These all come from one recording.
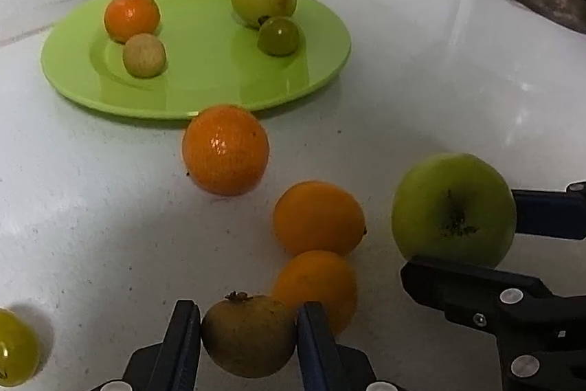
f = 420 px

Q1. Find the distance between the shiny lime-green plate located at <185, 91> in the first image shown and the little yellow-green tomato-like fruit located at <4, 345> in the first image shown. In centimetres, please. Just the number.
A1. 17.7

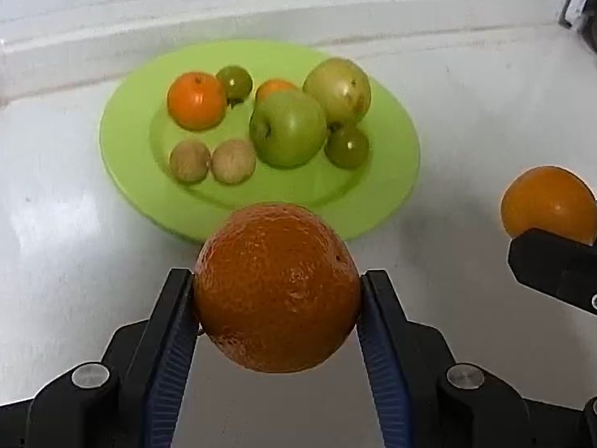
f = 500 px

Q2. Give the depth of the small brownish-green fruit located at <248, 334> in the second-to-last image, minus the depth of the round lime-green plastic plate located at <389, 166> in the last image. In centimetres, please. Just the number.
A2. -21.7

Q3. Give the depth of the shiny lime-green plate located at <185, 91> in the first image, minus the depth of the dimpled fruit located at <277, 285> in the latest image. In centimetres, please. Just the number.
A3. 14.9

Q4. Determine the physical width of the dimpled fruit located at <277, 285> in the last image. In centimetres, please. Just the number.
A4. 3.6

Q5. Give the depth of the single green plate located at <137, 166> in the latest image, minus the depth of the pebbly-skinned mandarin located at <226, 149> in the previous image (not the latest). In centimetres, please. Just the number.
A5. 12.7

